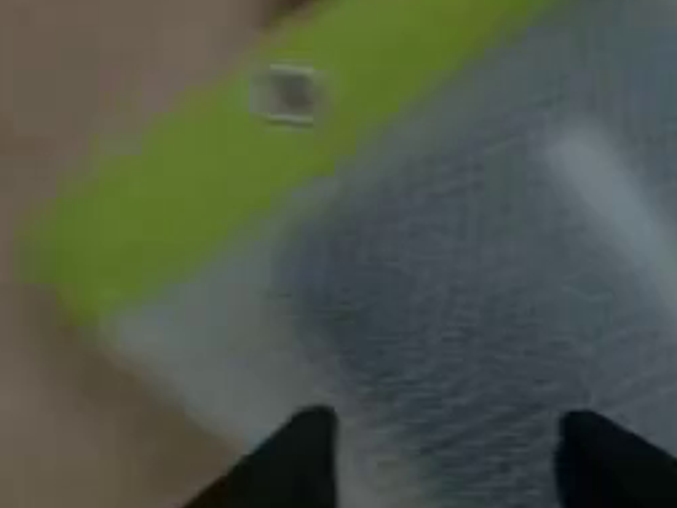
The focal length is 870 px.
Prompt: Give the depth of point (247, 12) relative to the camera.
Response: 21.5 cm

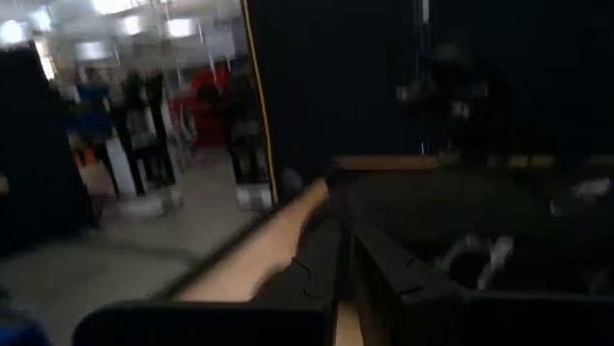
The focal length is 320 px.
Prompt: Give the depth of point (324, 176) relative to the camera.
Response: 85.3 cm

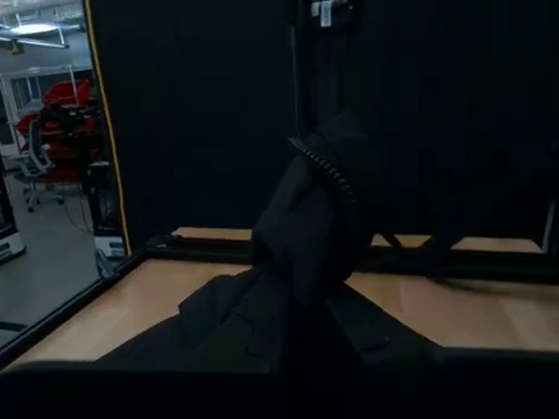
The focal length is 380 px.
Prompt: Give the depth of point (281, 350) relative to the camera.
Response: 5.9 cm

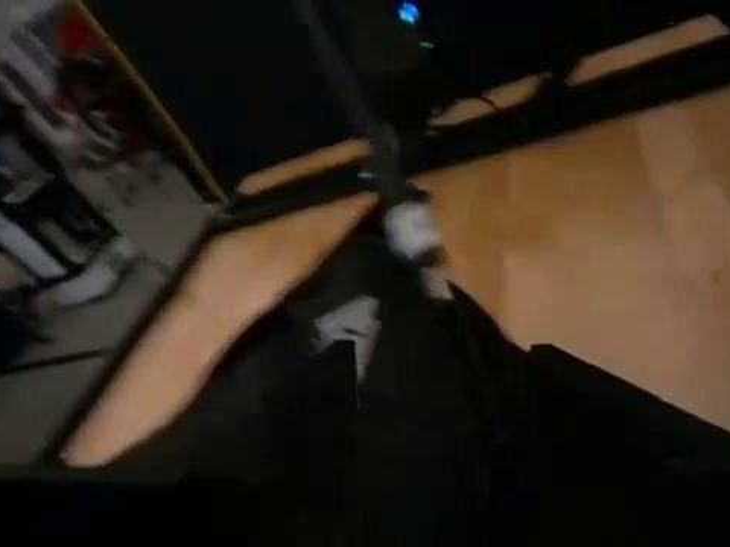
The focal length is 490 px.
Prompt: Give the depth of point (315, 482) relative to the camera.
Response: 7.0 cm

